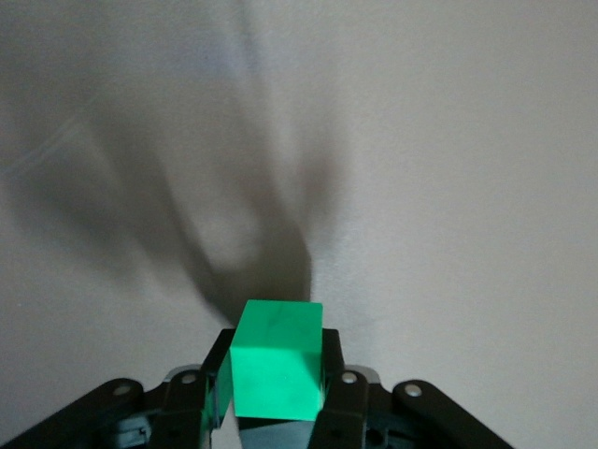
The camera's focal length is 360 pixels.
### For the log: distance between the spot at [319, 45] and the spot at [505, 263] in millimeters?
141 mm

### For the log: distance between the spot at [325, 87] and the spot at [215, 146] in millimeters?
49 mm

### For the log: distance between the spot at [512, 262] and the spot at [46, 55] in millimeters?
222 mm

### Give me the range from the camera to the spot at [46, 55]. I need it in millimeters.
125 mm

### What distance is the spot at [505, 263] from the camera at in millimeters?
186 mm

